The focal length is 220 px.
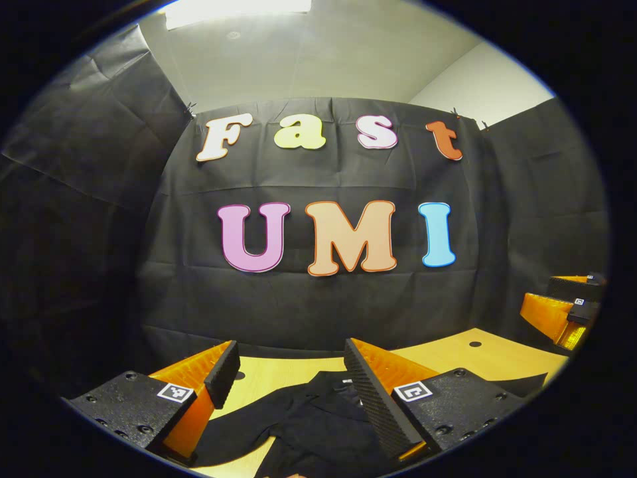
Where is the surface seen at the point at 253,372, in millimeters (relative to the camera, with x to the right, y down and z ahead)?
(-173, 434, 466)

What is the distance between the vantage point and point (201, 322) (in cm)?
68.5

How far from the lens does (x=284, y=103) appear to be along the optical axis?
874mm

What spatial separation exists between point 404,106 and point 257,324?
1.390 meters

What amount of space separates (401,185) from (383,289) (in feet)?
1.518

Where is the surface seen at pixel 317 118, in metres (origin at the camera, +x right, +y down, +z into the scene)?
(0.013, -0.648, 0.847)

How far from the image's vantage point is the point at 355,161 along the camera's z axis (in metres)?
0.804

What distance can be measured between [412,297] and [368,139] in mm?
760

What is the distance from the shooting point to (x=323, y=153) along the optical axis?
0.815 meters

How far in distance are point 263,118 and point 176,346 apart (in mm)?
1293

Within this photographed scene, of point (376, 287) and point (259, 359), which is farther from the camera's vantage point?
point (376, 287)

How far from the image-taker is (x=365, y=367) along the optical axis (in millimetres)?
94

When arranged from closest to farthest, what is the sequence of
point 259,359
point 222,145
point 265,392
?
point 265,392, point 259,359, point 222,145

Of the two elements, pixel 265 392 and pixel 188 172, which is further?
pixel 188 172

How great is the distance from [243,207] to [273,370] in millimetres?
663

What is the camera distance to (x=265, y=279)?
0.726m

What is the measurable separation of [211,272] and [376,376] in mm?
785

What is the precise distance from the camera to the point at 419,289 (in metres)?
0.725

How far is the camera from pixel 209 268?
73.0 cm

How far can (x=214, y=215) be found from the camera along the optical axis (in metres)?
0.776

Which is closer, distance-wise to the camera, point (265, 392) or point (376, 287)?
point (265, 392)

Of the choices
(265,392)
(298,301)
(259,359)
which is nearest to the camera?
(265,392)

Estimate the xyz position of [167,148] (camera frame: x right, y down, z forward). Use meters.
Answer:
(-0.709, -0.508, 0.728)
